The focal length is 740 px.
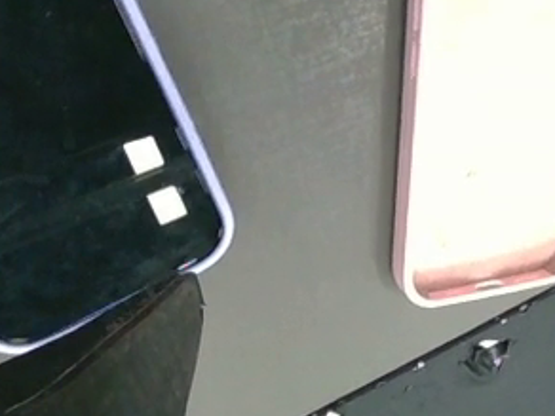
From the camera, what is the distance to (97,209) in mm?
202

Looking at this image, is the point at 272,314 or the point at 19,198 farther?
the point at 272,314

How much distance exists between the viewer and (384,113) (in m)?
0.23

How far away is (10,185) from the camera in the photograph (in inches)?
7.60

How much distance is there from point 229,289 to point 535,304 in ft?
0.41

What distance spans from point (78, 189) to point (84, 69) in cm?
3.1

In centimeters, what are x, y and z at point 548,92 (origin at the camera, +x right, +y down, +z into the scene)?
(9.0, -3.8, 23.7)

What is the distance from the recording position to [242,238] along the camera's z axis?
0.23 meters

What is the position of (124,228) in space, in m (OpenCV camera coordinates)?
(-0.040, 0.006, 0.207)

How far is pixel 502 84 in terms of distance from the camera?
0.749ft

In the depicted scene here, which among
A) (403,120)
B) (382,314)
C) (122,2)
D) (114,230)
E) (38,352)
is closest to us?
(38,352)

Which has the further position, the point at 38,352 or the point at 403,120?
the point at 403,120

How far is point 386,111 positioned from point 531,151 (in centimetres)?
5.5

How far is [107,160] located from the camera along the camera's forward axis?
0.20 m

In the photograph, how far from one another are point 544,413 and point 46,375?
25.9 cm

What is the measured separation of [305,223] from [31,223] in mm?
81

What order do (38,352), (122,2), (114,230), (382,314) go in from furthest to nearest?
(382,314) → (114,230) → (122,2) → (38,352)

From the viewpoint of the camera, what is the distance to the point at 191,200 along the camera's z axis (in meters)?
0.21

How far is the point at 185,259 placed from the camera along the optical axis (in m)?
0.22

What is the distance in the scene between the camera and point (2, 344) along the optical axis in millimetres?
210

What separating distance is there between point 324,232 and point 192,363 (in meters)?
0.10

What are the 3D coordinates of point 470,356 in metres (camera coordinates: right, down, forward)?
(0.075, 0.058, 0.282)

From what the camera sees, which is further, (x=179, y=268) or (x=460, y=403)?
(x=460, y=403)
